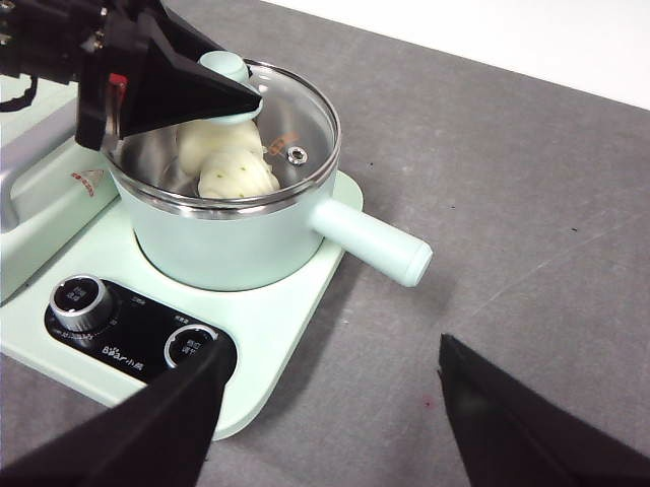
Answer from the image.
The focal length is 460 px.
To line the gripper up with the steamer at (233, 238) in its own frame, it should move 6.4 cm to the left and 3.0 cm down.
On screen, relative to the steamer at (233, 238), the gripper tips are lower.
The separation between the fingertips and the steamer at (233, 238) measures 18.0 cm.
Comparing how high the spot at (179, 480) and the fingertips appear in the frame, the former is lower.
